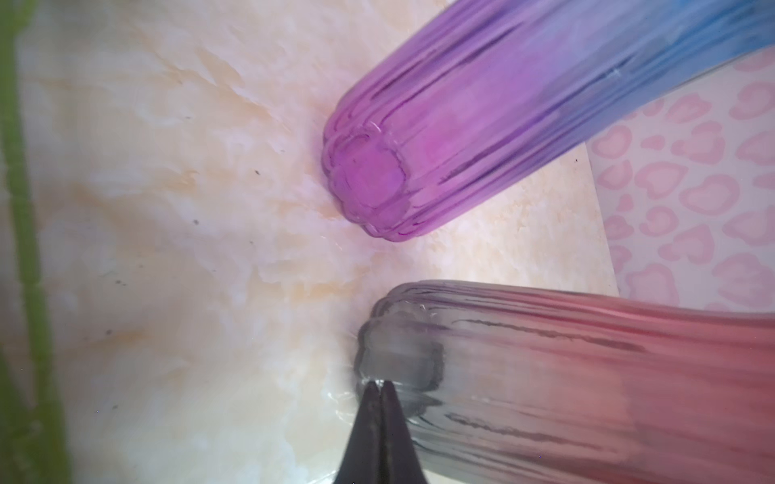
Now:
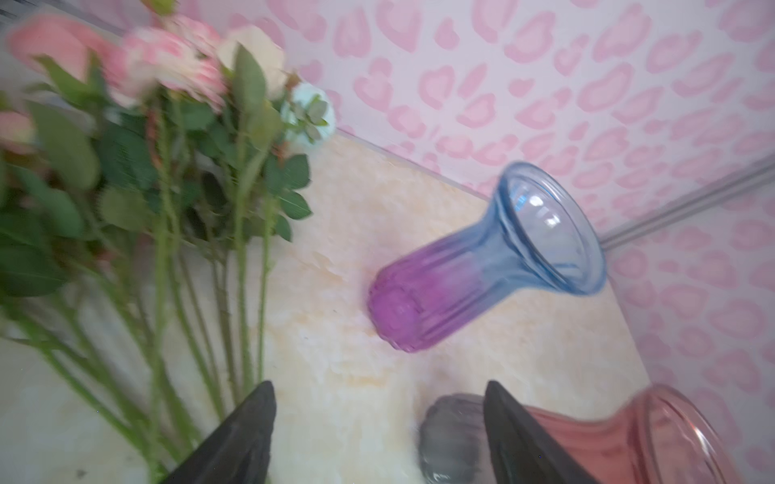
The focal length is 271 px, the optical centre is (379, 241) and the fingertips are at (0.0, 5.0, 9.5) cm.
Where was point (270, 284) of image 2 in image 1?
[83, 102]
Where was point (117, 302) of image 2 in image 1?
out of view
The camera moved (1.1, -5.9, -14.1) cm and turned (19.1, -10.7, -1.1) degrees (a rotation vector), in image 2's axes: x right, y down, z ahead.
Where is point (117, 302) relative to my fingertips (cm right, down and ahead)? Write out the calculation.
In image 1: out of view, so can't triangulate
Depth by eye: about 21.4 cm
Right of the camera: about -20.7 cm
Down from the camera: about 4.5 cm
Offset = (right, down, depth) - fingertips = (-20.7, 4.5, 21.4) - (0.0, 5.0, 9.5) = (-20.7, -0.5, 11.9) cm
Would closing now pinch that exact spot? no
